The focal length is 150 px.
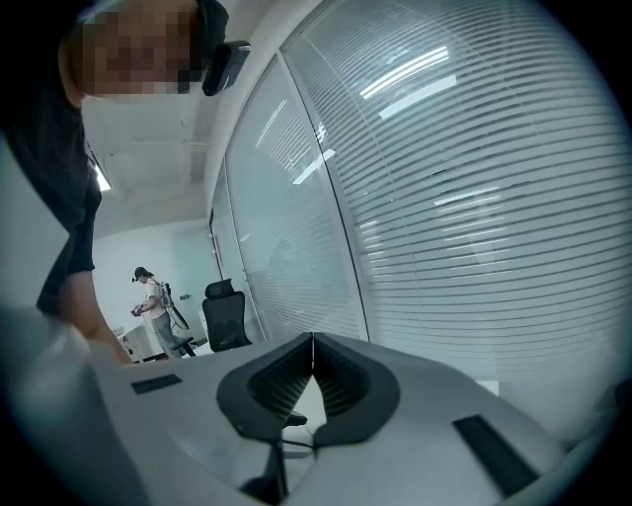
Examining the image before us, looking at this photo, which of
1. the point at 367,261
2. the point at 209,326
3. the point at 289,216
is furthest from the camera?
the point at 209,326

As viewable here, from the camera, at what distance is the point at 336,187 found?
43.7 centimetres

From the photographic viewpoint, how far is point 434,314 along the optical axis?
29.8 cm

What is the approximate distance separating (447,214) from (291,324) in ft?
2.78

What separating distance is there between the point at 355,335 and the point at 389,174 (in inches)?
20.21

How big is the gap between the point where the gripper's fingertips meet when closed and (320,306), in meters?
0.51

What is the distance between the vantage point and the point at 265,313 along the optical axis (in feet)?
3.58

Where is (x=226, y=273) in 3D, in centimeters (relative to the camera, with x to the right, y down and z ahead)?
(-123.2, 23.2, 186.2)

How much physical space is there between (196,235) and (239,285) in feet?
6.38

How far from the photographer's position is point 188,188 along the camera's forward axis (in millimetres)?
2356

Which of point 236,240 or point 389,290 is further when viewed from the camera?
point 236,240

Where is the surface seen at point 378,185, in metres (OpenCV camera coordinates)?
(0.159, -0.182, 0.345)

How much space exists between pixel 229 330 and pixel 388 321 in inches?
53.80

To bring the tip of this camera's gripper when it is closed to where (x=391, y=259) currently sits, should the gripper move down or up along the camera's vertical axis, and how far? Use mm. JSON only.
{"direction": "up", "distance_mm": 45}

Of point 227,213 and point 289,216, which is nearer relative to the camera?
point 289,216

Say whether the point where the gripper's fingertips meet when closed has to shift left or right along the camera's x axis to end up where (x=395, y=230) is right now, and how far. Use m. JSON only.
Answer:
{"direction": "right", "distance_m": 0.203}

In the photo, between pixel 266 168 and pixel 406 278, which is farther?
pixel 266 168

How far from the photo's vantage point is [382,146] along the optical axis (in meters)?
0.31

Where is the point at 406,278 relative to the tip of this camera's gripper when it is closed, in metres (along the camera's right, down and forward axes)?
(0.233, 0.002, 0.235)

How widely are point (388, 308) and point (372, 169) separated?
1.262 feet

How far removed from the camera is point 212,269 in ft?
8.22

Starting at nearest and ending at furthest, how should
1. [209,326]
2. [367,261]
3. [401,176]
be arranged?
[401,176] < [367,261] < [209,326]

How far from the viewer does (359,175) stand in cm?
37.5

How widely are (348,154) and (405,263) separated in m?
0.34

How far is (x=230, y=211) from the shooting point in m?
1.22

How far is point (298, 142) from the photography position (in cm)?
49.4

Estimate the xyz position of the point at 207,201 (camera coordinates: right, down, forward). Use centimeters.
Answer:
(-187.9, -95.5, 216.4)
